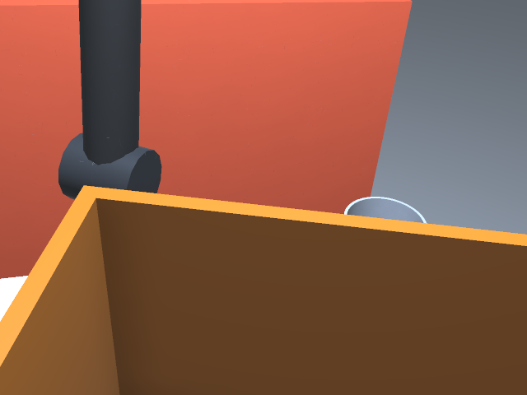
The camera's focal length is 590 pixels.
> Need depth of the spot at (47, 365) from the camera. Give it in mm. Leave out the unit.
328
> What's the depth of the spot at (384, 323) in this frame? Give it in mm. Leave out the unit.
422
> What's the camera's distance to the spot at (182, 372)? Give it in mm. Leave out the unit.
475
> What's the z-distance of the spot at (221, 294) from the camera? Give it in mm. Leave out the unit.
420
> Quick one: depth of the spot at (440, 365)? Give it in mm. Leave out the unit.
442
> quick q: the spot at (415, 340) farther from cam than the spot at (471, 99)? Write 1 for yes and 0 for no.
0
> Checking: how far is the spot at (440, 365) from the spot at (47, 365)? Give it in mm. Leave out the unit.
281
